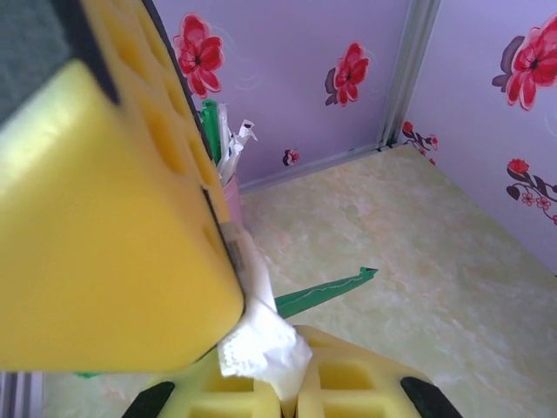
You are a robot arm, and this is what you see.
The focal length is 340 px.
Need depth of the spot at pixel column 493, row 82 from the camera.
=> 50 cm
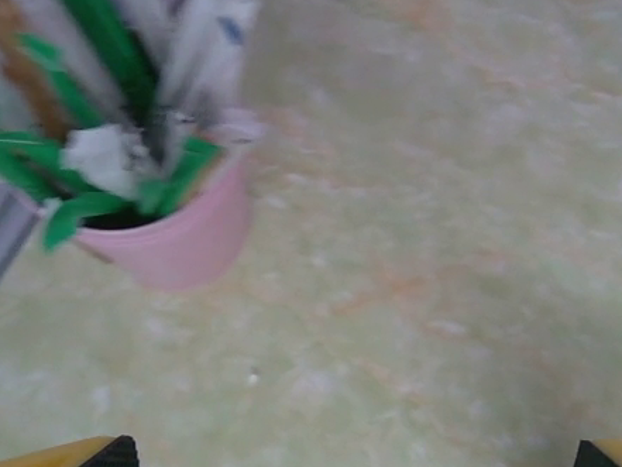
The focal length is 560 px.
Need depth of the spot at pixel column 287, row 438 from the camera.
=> 38 cm
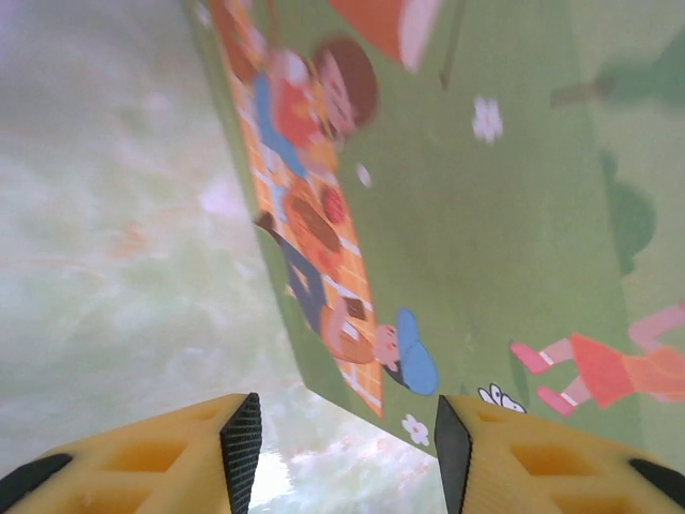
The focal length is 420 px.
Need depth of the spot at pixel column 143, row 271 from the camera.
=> 18 cm
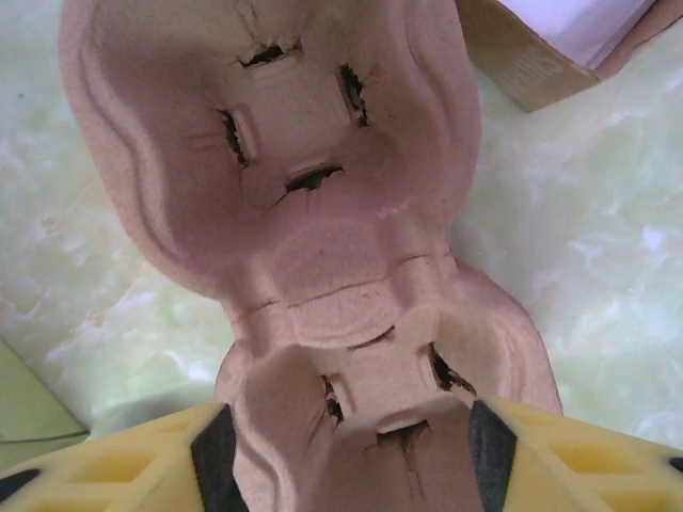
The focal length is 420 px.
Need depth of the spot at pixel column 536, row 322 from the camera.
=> 19 cm
